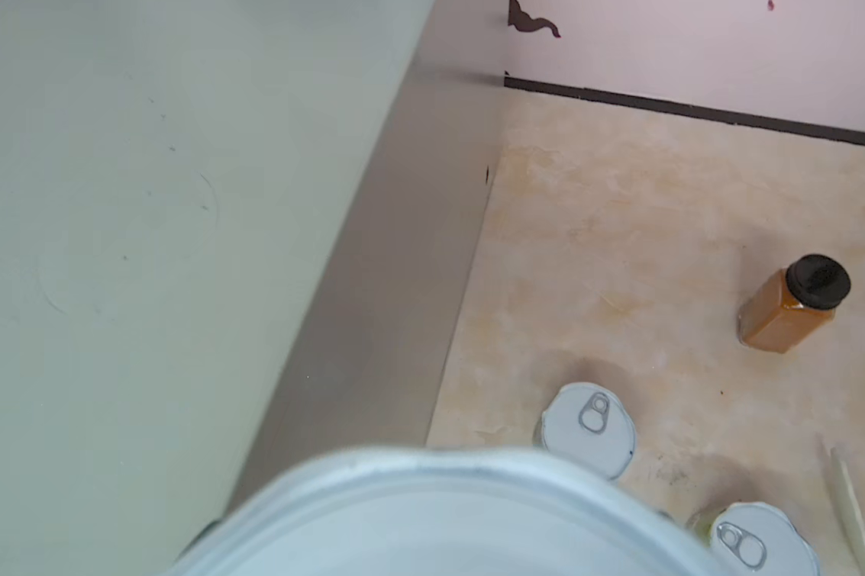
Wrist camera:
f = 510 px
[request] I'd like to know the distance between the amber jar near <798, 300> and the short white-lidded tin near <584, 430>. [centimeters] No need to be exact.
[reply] approx 20 centimeters
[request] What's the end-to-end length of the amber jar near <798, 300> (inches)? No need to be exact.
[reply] Approximately 4 inches.
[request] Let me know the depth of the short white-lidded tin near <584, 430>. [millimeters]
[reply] It's 415 millimeters away.
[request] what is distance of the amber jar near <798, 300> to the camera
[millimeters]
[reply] Somewhere near 423 millimeters.
